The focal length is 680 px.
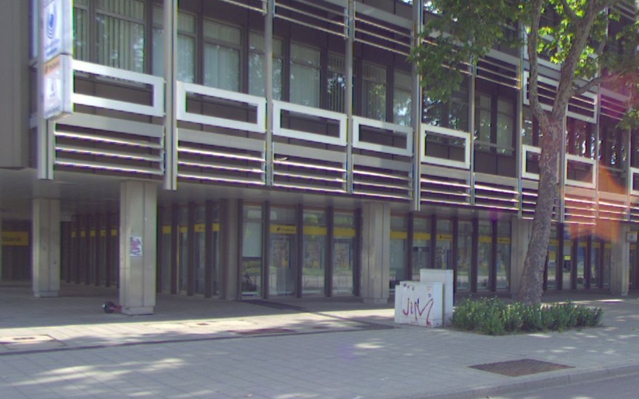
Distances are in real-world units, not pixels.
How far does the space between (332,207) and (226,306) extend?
20.0 feet

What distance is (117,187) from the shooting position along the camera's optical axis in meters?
17.1

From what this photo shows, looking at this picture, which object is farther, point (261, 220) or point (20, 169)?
point (261, 220)

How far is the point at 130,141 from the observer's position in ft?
50.0

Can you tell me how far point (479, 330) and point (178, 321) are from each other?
6.69 meters

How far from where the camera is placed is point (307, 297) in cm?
2214

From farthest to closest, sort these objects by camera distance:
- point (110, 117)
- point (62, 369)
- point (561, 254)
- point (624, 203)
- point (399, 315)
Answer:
point (561, 254) > point (624, 203) > point (399, 315) > point (110, 117) > point (62, 369)

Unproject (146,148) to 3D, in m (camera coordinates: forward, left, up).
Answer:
(16.61, 3.92, 1.08)

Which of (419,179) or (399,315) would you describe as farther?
(419,179)

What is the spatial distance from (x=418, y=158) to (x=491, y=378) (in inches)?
469

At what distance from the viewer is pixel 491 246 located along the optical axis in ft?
93.1

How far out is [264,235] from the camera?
2636cm

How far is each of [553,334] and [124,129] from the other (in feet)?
32.9

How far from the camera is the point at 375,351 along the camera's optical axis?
11042 mm

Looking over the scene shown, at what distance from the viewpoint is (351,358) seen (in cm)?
1035

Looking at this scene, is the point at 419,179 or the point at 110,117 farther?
the point at 419,179

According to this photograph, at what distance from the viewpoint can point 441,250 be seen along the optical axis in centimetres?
2976

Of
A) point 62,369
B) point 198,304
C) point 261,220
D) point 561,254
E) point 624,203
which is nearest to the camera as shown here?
point 62,369

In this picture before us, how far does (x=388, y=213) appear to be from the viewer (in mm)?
21325

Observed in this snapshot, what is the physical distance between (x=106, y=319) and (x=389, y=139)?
32.0 ft

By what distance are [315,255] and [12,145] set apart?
10.4m

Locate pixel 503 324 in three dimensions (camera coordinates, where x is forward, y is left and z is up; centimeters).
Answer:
(1423, -399, -259)

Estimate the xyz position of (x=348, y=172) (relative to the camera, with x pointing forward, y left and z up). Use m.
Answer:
(18.67, -0.79, 0.69)
